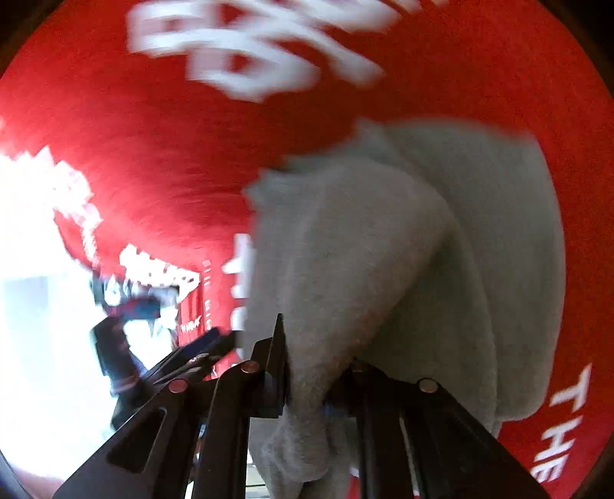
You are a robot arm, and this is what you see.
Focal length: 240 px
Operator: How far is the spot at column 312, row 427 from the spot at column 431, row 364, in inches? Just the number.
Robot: 2.3
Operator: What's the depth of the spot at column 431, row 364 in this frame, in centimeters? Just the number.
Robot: 8.9
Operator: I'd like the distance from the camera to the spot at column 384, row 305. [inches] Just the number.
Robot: 3.5
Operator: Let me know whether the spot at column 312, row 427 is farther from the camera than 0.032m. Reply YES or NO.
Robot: YES.
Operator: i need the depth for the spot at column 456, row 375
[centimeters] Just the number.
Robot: 8.2
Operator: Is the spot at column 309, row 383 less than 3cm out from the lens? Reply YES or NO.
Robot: NO.
